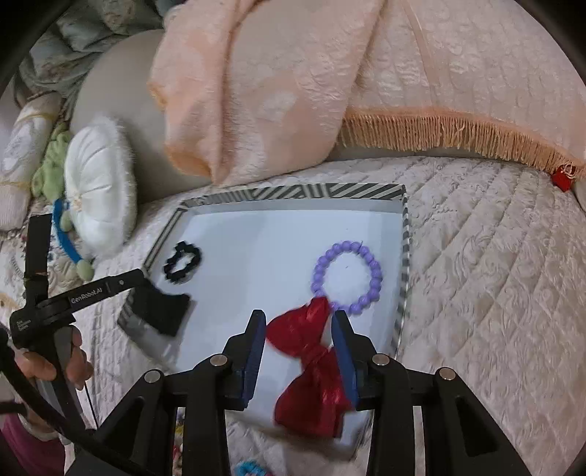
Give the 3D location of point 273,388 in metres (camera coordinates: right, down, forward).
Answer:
(-0.018, 0.106, 0.165)

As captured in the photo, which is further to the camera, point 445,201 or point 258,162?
point 258,162

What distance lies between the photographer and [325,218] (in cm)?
24.3

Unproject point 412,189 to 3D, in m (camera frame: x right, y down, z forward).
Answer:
(0.136, -0.082, 0.227)

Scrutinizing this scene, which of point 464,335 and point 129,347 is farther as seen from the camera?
point 129,347

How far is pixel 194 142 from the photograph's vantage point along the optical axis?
1.027ft

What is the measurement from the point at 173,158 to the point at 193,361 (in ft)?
1.07

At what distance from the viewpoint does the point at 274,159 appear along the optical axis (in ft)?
1.00

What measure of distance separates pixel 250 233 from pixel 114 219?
374 millimetres

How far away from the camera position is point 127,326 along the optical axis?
9.89 inches

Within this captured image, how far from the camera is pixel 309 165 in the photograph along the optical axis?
0.31 meters

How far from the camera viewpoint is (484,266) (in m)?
0.15

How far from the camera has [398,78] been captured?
0.17 metres

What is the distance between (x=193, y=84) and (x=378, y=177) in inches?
11.66

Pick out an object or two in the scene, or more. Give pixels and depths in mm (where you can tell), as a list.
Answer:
- purple bead bracelet (347,282)
- red bow (311,365): 147 mm
- tray (293,192): 247 mm

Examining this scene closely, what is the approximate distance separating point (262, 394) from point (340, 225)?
0.18 metres

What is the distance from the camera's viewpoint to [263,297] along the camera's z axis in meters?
0.22

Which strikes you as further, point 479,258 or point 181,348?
point 181,348
